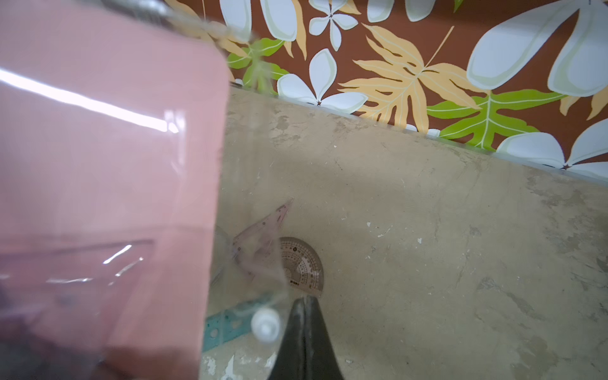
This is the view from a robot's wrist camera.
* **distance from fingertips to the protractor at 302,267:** 19 cm.
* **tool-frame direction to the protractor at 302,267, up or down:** Down.
